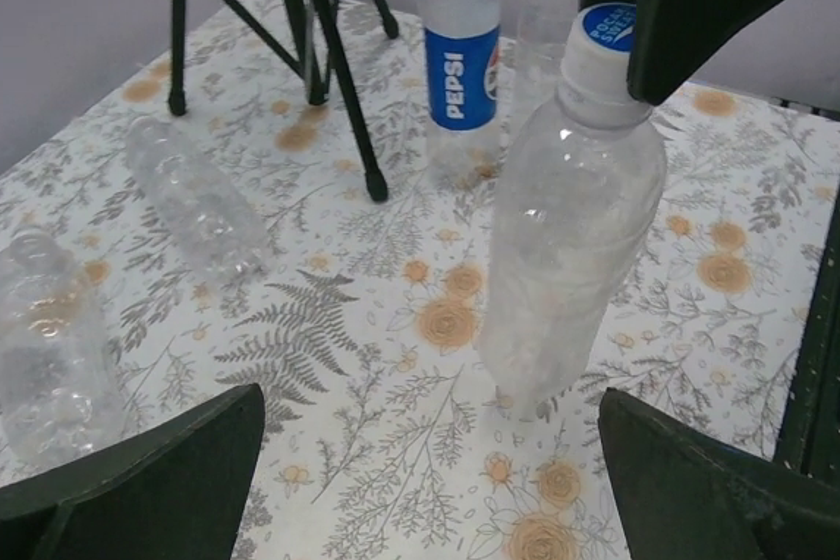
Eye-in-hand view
- Pick the one farther from the gripper's fingertips: the blue-and-white label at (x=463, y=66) or the bottle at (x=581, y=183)?
- The blue-and-white label
- If the cap at (x=597, y=56) were picked up and set down at the blue-and-white label, which way would it have moved across the image: left or right?
- Left
- To end up at the cap at (x=597, y=56), does the blue-and-white label have to move farther from the camera or closer to it?
- Closer
- To reach the cap at (x=597, y=56) in this image, which way should the bottle go vertically?
- Up
